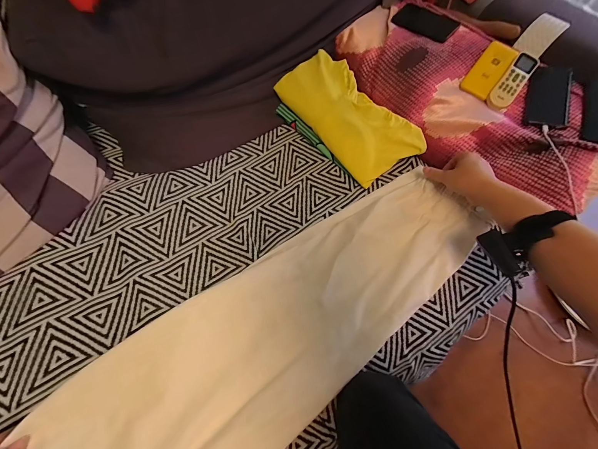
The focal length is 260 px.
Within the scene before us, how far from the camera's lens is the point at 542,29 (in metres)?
0.616

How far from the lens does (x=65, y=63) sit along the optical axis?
48.2 cm

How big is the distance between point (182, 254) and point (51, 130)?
0.355m

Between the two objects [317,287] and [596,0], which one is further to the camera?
[596,0]

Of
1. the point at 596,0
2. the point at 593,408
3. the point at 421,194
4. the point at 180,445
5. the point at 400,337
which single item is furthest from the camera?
the point at 596,0

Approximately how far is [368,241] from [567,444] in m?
0.925

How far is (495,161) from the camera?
21.71 inches

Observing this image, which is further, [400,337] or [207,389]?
[400,337]

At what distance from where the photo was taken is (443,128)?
0.588 m

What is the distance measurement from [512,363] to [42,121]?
4.644 feet

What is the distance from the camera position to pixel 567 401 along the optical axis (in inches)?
31.56

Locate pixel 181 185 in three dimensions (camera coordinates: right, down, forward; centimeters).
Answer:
(-27.6, -9.2, 62.0)

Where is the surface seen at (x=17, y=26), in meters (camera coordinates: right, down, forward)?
(-0.457, -0.321, 0.429)

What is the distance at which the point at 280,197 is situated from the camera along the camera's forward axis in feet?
2.051

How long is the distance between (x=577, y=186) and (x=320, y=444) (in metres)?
0.666

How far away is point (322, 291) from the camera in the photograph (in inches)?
19.01

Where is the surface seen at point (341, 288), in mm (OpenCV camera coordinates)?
(79, 117, 485)

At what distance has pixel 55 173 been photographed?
53.3 cm

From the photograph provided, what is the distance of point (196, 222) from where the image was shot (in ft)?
1.925

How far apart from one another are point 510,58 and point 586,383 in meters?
0.940

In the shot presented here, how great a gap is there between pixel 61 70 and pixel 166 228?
0.340 m

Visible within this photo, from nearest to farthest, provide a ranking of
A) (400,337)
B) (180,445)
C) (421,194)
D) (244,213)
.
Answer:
(180,445) → (400,337) → (421,194) → (244,213)

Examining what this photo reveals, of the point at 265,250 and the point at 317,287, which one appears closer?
the point at 317,287
